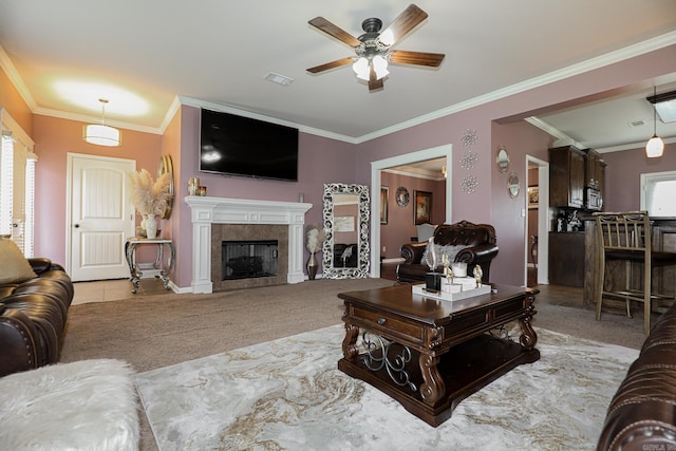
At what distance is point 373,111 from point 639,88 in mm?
2918

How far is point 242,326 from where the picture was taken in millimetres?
2793

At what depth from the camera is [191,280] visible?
13.9 feet

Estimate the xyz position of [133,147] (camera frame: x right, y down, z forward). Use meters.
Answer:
(-3.51, -1.34, 5.36)

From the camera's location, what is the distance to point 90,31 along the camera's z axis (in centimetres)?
278

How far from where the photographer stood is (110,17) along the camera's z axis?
2598 mm

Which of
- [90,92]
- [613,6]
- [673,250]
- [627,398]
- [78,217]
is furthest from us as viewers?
[78,217]

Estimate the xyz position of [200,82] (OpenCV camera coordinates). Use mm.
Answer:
(-1668, -1726, 3781)

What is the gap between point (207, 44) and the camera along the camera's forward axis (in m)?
3.00

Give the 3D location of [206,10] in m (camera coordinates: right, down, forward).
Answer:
(-1.05, -1.73, 2.51)

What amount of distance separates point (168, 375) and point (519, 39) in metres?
3.84

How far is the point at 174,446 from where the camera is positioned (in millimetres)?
1271

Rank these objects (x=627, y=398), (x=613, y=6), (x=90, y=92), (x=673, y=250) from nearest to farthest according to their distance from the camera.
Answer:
(x=627, y=398)
(x=613, y=6)
(x=673, y=250)
(x=90, y=92)

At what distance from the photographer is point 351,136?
5.97 m

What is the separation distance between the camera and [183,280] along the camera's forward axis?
419 centimetres

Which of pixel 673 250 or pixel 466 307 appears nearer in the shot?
pixel 466 307

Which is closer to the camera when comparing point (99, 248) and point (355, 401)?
point (355, 401)

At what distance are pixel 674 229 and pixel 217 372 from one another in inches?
182

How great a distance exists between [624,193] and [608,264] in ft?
12.2

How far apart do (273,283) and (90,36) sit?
356cm

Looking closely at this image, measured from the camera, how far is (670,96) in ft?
12.6

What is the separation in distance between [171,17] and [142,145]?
11.5 feet

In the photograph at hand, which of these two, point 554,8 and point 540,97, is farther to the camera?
point 540,97
